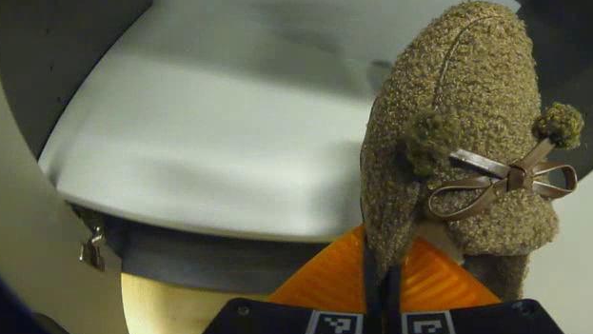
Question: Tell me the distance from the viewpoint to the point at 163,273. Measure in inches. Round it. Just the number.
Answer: 12

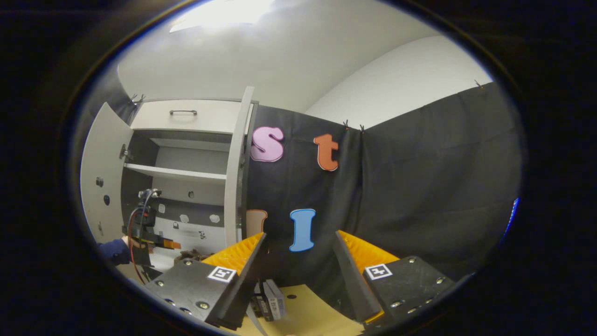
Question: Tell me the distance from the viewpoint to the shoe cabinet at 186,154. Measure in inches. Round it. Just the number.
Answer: 23

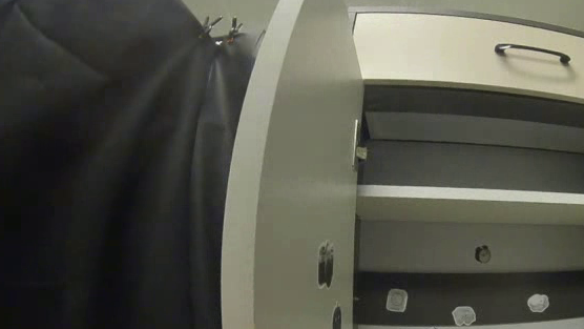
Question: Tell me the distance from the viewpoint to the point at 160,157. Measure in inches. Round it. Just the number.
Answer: 29

